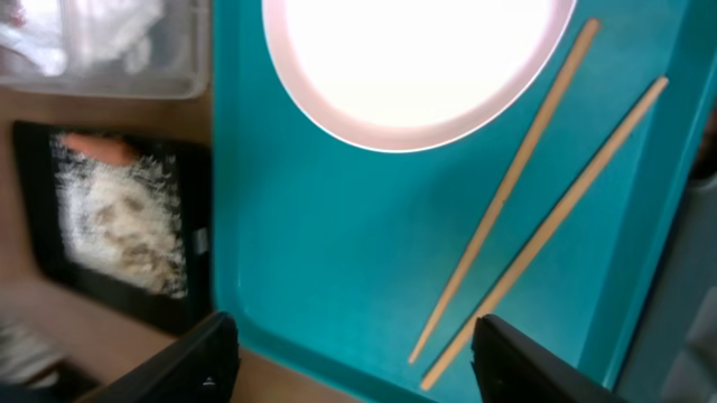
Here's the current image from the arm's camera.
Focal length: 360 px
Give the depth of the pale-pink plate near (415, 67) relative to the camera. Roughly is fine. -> ~226 mm
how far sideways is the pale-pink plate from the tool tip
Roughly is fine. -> Right: 36 mm
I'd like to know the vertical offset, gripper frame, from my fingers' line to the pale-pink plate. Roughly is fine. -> Up: 52 mm
